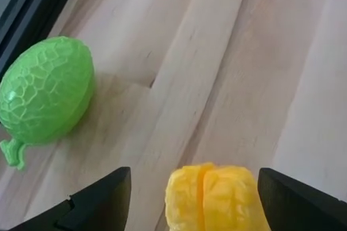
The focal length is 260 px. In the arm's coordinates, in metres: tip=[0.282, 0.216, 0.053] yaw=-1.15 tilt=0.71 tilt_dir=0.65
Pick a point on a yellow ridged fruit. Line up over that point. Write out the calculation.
Yellow ridged fruit: pixel (217, 218)
Going straight down, the gripper lands at: (197, 180)
Error right in the picture ≈ 0.008 m
Error up in the picture ≈ -0.017 m
Picture right, in the arm's axes = (cos(yaw), sin(yaw)) = (cos(-1.15), sin(-1.15)) = (0.408, -0.913)
Picture up, in the arm's axes = (-sin(yaw), cos(yaw)) = (0.913, 0.408)
Move = error right × picture right + error up × picture up = 0.008 × (0.408, -0.913) + (-0.017) × (0.913, 0.408) = (-0.012, -0.014) m
Target = tip + move = (0.282, 0.216) + (-0.012, -0.014) = (0.270, 0.202) m
Length of the move = √((-0.012)² + (-0.014)²) = 0.018 m
Already lined up (within 0.02 m)? 0.018 < 0.02, so yes
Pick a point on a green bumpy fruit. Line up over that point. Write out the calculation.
Green bumpy fruit: pixel (43, 91)
Going straight down, the gripper lands at: (197, 180)
Error right in the picture ≈ -0.079 m
Error up in the picture ≈ 0.048 m
Picture right, in the arm's axes = (cos(yaw), sin(yaw)) = (cos(-1.15), sin(-1.15)) = (0.408, -0.913)
Picture up, in the arm's axes = (-sin(yaw), cos(yaw)) = (0.913, 0.408)
Move = error right × picture right + error up × picture up = -0.079 × (0.408, -0.913) + 0.048 × (0.913, 0.408) = (0.012, 0.092) m
Target = tip + move = (0.282, 0.216) + (0.012, 0.092) = (0.294, 0.308) m
Length of the move = √(0.012² + 0.092²) = 0.093 m
Already lined up (within 0.02 m)? 0.093 ≥ 0.02, so no
